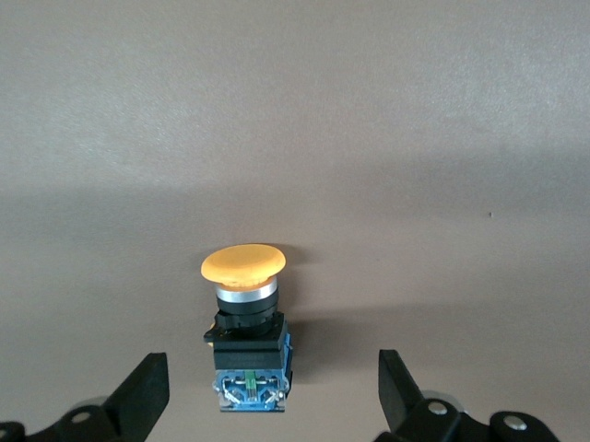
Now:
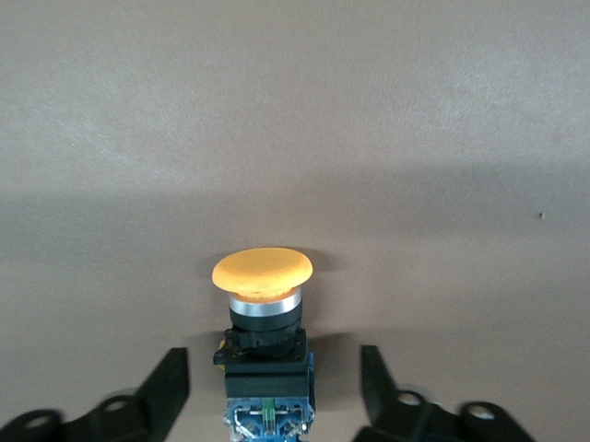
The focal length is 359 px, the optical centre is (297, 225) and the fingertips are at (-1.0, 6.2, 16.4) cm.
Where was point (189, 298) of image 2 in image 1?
[184, 287]
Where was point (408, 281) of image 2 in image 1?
[375, 272]
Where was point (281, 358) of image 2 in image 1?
[259, 337]
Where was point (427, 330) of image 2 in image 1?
[393, 315]
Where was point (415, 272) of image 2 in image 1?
[380, 264]
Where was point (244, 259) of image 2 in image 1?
[228, 254]
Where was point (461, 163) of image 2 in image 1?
[418, 169]
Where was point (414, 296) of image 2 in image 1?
[380, 285]
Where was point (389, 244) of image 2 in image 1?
[357, 240]
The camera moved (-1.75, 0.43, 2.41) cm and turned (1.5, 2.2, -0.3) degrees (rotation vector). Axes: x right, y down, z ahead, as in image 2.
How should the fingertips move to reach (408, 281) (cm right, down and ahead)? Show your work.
Match in image 1: (375, 272)
Lens distortion: small
Corrected for the turn = (375, 272) rotated by (-1.5, -2.2, 0.3) degrees = (361, 282)
Disparity in x = 361 - 408 = -47 px
Pixels from centre = 361 - 297 = 64 px
Depth = (focal length * move right - pixels from centre * move ahead) / disparity = (359 * (-1.75) - 64 * 2.41) / (-47) = (-628.25 - 154.24) / (-47) = -782.49 / (-47) = 16.6 cm
Right of the camera = (x - centre x) * depth / focal length = (408 - 297) * 16.6 / 359 = 5.1 cm
Down from the camera = (y - centre y) * depth / focal length = (281 - 225) * 16.6 / 359 = 2.6 cm
Offset = (right, down, depth) - fingertips = (5.1, 2.6, 16.6) - (-1.0, 6.2, 16.4) = (6.1, -3.6, 0.2) cm
Is that point where the fingertips would close? no
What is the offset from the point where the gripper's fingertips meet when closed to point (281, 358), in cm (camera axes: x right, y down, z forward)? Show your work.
Match in image 1: (259, 337)
Lens distortion: small
Corrected for the turn = (259, 337) rotated by (-1.5, -2.2, 0.3) degrees = (244, 348)
Disparity in x = 244 - 281 = -37 px
Pixels from centre = 244 - 297 = -53 px
Depth = (focal length * move right - pixels from centre * move ahead) / disparity = (359 * (-1.75) - (-53) * 2.41) / (-37) = (-628.25 - (-127.73)) / (-37) = -500.52 / (-37) = 13.5 cm
Right of the camera = (x - centre x) * depth / focal length = (281 - 297) * 13.5 / 359 = -0.6 cm
Down from the camera = (y - centre y) * depth / focal length = (358 - 225) * 13.5 / 359 = 5.0 cm
Offset = (right, down, depth) - fingertips = (-0.6, 5.0, 13.5) - (-1.0, 6.2, 16.4) = (0.4, -1.2, -2.9) cm
Is that point where the fingertips would close? maybe
